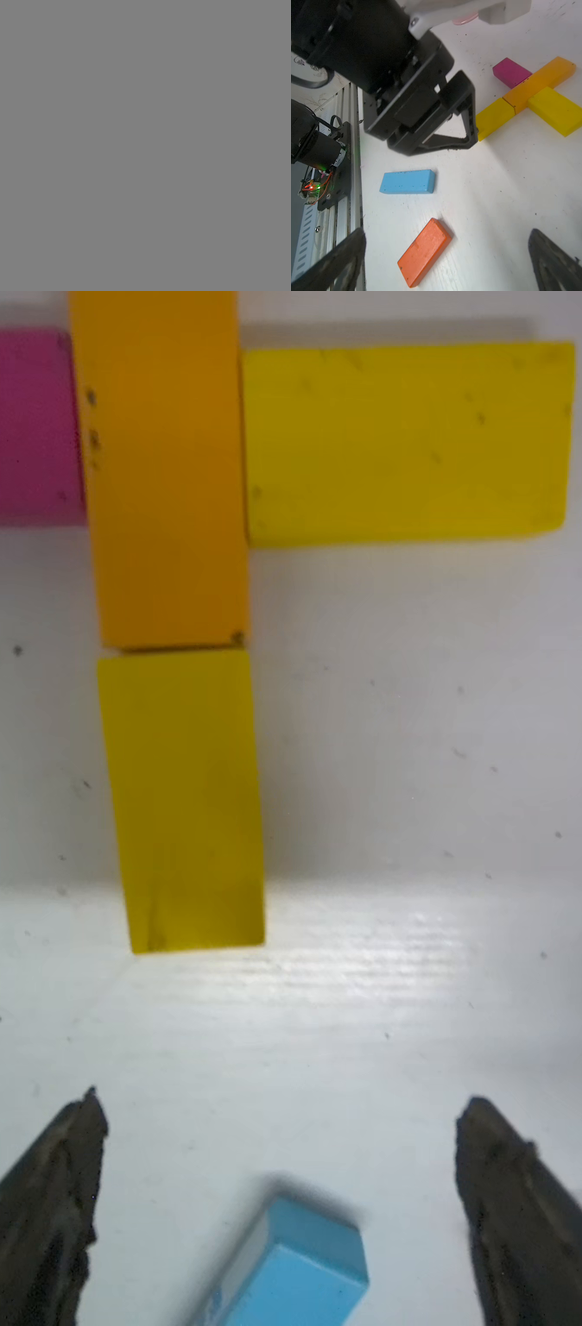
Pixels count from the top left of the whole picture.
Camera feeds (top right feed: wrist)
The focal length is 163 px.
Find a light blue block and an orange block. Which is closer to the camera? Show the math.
Light blue block: at (408, 181), depth ~ 23.3 cm
Orange block: at (425, 251), depth ~ 17.8 cm
Depths: 17.8 < 23.3
Answer: orange block
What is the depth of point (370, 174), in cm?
29.6
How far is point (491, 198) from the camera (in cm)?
18.7
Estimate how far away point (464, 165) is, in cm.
22.2
